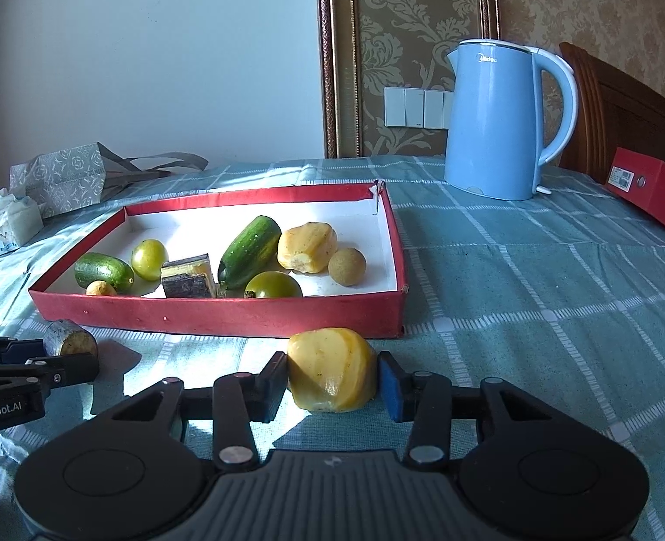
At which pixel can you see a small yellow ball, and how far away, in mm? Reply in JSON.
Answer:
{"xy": [100, 288], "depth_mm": 200}

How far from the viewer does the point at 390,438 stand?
0.442 ft

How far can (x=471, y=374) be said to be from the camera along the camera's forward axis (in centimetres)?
16.4

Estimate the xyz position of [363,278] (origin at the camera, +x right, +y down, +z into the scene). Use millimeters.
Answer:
(23, 6, 243)

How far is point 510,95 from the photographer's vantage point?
0.350 m

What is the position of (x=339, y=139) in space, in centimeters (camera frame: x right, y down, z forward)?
(1.5, -28.1, 66.2)

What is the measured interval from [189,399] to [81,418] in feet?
0.441

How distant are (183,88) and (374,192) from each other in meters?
0.619

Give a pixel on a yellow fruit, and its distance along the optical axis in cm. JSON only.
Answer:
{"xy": [331, 369], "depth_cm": 12.0}

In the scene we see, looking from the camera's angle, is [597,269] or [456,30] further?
[456,30]

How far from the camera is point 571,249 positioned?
276mm

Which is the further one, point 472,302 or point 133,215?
point 133,215

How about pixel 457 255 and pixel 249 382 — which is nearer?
pixel 249 382

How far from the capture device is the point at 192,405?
78 millimetres

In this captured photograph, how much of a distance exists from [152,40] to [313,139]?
509 mm

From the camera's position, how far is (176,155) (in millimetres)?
570

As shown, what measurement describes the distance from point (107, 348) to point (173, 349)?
0.058 metres

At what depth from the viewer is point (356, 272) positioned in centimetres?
22.8

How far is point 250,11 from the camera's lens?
21.64 inches
